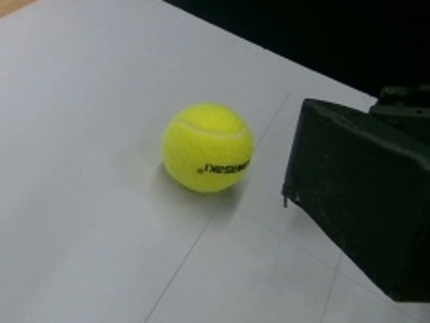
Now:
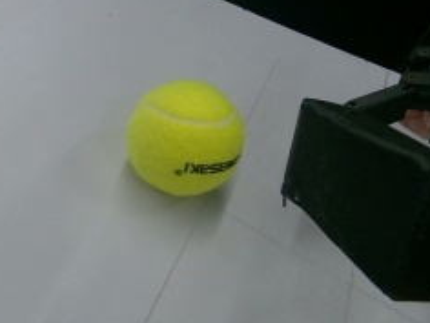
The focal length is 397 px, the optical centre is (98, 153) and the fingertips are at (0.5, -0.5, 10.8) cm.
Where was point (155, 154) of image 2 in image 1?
[183, 157]
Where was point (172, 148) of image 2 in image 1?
[196, 153]
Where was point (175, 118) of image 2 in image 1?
[199, 130]
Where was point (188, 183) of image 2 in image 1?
[208, 180]
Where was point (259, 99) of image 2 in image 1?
[271, 123]
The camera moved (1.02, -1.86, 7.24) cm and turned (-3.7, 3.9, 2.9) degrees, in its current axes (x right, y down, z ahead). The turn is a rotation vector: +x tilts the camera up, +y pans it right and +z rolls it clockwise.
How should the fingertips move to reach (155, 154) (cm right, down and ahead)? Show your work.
Match in image 1: (183, 157)
Lens distortion: small
Without the rotation = (183, 157) rotated by (3.7, -3.9, -2.9) degrees = (155, 128)
Parallax in y = 128 - 154 = -26 px
Pixels from centre = 128 - 153 = -25 px
Depth = (focal length * move down - pixels from centre * move ahead) / parallax = (397 * (-1.86) - (-25) * 7.24) / (-26) = (-738.42 - (-181)) / (-26) = -557.42 / (-26) = 21.4 cm
Right of the camera = (x - centre x) * depth / focal length = (155 - 98) * 21.4 / 397 = 3.1 cm
Down from the camera = (y - centre y) * depth / focal length = (154 - 153) * 21.4 / 397 = 0.1 cm
Offset = (right, down, depth) - fingertips = (3.1, 0.1, 21.4) - (0.5, -0.5, 10.8) = (2.6, 0.6, 10.6) cm
Between the fingers? no
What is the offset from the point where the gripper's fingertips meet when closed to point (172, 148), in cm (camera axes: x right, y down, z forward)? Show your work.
Match in image 1: (196, 153)
Lens distortion: small
Without the rotation = (196, 153) rotated by (3.7, -3.9, -2.9) degrees = (167, 123)
Parallax in y = 123 - 148 = -25 px
Pixels from centre = 123 - 153 = -30 px
Depth = (focal length * move down - pixels from centre * move ahead) / parallax = (397 * (-1.86) - (-30) * 7.24) / (-25) = (-738.42 - (-217.2)) / (-25) = -521.22 / (-25) = 20.8 cm
Right of the camera = (x - centre x) * depth / focal length = (172 - 98) * 20.8 / 397 = 3.9 cm
Down from the camera = (y - centre y) * depth / focal length = (148 - 153) * 20.8 / 397 = -0.3 cm
Offset = (right, down, depth) - fingertips = (3.9, -0.3, 20.8) - (0.5, -0.5, 10.8) = (3.4, 0.2, 10.0) cm
Between the fingers? no
